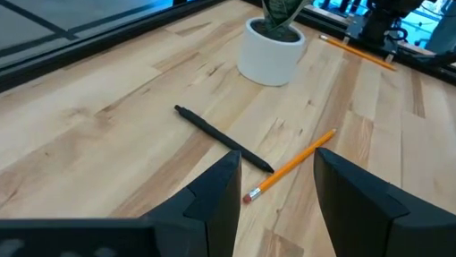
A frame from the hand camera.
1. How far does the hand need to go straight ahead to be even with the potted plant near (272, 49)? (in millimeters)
I'd say 333 mm.
